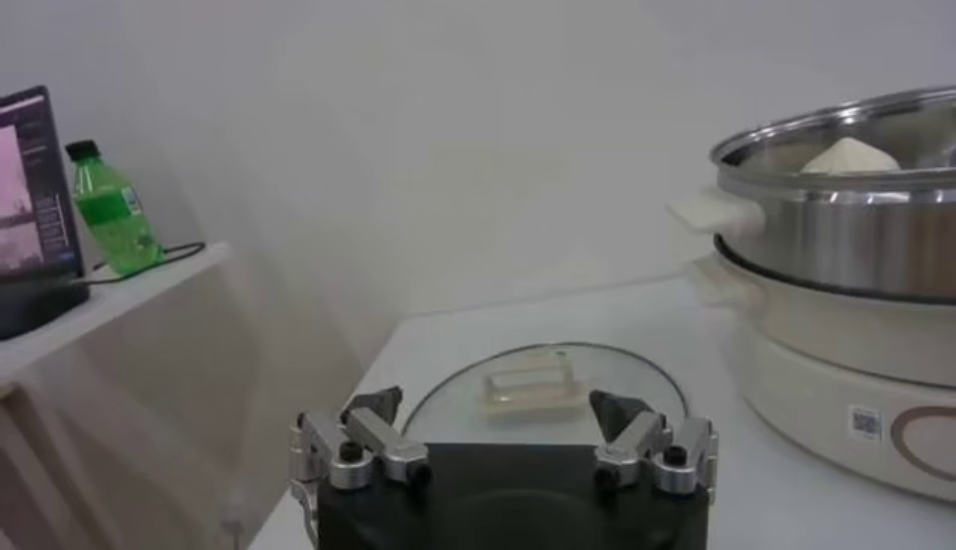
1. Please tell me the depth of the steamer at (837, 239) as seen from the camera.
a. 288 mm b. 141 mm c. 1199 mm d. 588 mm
a
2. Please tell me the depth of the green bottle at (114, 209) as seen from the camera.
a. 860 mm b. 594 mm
b
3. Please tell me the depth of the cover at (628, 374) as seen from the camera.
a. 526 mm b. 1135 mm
a
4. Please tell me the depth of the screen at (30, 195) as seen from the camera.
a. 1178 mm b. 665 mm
b
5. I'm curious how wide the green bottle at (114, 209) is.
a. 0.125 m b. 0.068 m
b
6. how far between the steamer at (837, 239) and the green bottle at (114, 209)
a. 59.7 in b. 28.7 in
b
